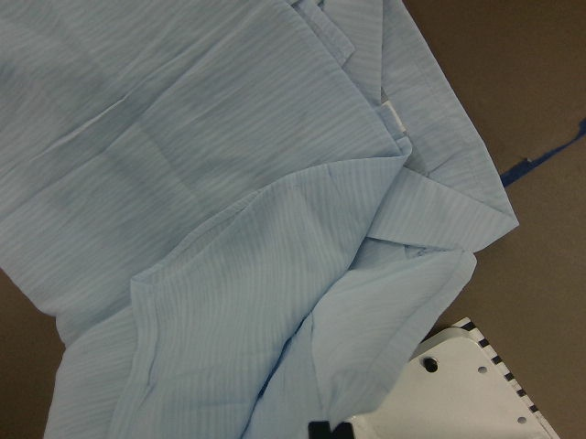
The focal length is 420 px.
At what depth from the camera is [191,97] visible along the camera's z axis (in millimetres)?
317

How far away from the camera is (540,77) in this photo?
0.954 ft

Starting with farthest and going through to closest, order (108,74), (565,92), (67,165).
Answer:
1. (67,165)
2. (108,74)
3. (565,92)

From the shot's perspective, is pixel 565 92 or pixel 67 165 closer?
pixel 565 92

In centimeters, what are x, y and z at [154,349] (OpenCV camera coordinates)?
(-10.5, 9.9, 31.9)

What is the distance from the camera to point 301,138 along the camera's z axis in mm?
317

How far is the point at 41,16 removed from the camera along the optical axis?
0.316 metres

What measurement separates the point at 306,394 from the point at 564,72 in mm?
271

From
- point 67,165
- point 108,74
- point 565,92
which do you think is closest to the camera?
point 565,92

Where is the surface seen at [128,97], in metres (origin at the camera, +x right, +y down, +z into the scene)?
(-0.126, -0.092, 0.323)

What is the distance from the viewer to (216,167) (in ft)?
1.079

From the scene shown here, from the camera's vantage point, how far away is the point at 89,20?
31.3cm

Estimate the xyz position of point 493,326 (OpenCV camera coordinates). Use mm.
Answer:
(161, 88, 343)

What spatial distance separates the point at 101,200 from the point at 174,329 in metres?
0.122

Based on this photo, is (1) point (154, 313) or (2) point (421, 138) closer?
(2) point (421, 138)

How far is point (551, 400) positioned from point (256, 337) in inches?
10.24

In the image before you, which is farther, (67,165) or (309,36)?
(67,165)

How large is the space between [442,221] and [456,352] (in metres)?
0.110

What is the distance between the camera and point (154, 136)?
12.91 inches

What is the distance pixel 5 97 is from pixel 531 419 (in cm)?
50.1

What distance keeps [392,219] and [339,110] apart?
3.55 inches

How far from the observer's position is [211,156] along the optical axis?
32.7cm

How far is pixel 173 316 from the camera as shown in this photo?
0.335 metres
